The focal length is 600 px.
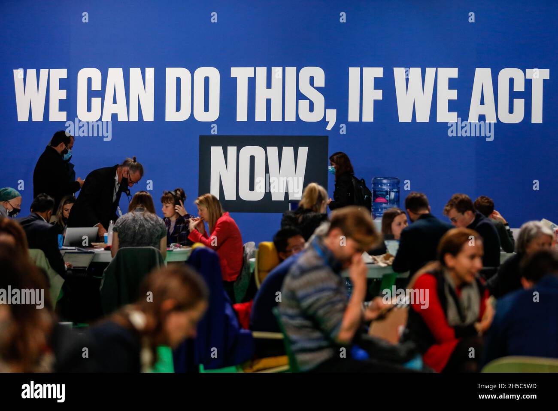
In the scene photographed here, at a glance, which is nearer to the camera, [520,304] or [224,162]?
[520,304]

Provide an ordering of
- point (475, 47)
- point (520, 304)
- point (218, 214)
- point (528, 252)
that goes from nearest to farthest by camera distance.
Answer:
point (520, 304) → point (528, 252) → point (218, 214) → point (475, 47)

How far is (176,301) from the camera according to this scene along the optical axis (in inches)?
80.0

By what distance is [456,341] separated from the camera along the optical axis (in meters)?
2.89

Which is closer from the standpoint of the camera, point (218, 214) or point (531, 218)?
point (218, 214)

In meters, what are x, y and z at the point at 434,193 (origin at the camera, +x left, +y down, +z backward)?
(-1.81, -0.14, -7.05)

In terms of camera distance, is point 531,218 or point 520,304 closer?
point 520,304

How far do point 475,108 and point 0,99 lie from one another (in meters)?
5.67

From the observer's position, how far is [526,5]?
22.7 ft

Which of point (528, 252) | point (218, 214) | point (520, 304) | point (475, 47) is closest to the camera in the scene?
point (520, 304)

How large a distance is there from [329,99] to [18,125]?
149 inches

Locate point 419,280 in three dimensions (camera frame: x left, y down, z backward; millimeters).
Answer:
(-679, 361, -2932)

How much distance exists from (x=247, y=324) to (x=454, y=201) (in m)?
1.96

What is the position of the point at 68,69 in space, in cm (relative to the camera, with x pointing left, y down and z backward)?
(253, -163, -726)

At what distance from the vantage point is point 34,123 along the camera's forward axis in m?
7.32

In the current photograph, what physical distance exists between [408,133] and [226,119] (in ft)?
7.02

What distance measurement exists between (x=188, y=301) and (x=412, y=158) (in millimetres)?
5418

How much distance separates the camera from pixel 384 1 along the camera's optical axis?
705cm

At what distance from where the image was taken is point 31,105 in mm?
7324

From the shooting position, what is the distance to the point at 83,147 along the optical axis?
7.32m

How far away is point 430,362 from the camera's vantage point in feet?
9.40

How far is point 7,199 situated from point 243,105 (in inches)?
112

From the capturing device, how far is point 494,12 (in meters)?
6.95
